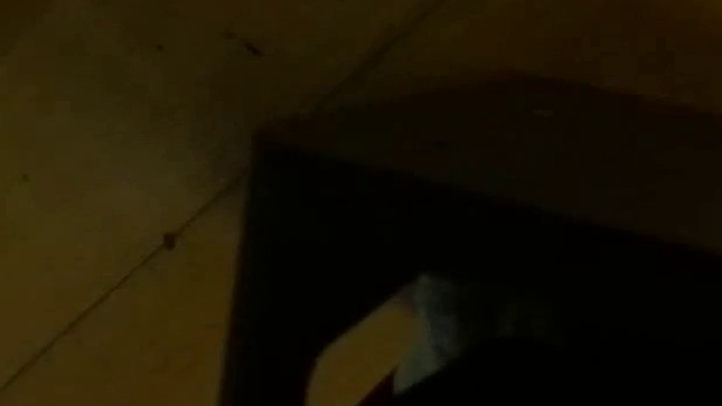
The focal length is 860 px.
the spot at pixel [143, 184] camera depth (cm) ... 27
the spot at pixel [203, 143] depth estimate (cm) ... 26
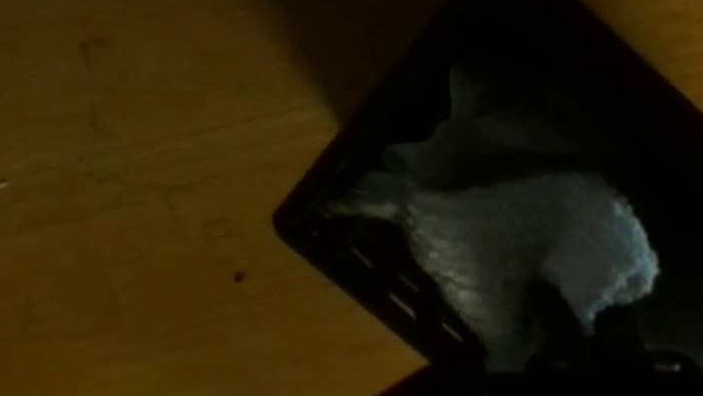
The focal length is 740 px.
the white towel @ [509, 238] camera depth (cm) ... 17
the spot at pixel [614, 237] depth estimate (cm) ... 16
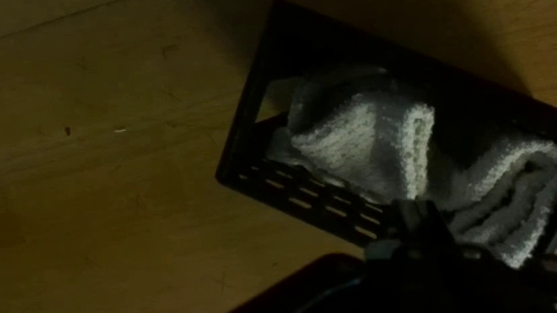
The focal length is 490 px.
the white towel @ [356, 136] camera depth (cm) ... 21
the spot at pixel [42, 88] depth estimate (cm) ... 38
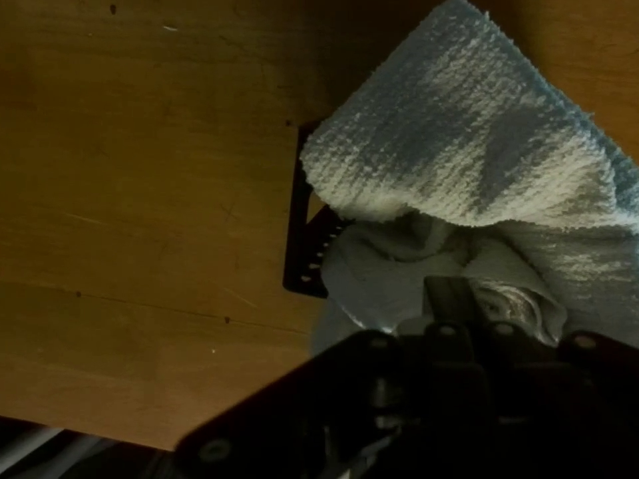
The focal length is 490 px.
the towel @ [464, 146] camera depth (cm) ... 18
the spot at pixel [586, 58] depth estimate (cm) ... 29
